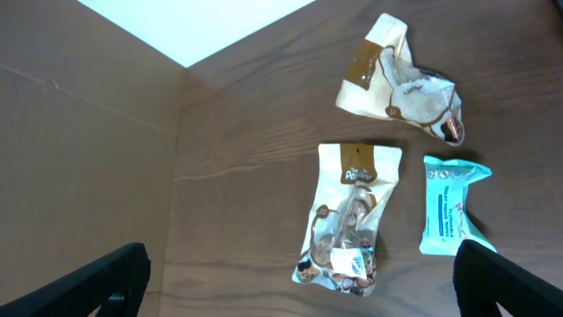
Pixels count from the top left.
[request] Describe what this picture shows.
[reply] Two cream-and-brown packets and a smaller light blue packet lie on a dark wooden surface beside a plain brownish-grey panel, with black gripper fingers at the lower corners.
[request] between the cream pouch @ (347, 219) and the light blue packet @ (450, 207) which is further from camera
[reply] The cream pouch
[request] What is the distance between the camera and the crumpled tan packet @ (400, 84)?
[reply] 15.8 inches
[request] Please estimate how far the cream pouch @ (347, 219) lies from the table @ (220, 132).
[reply] 14.9 inches
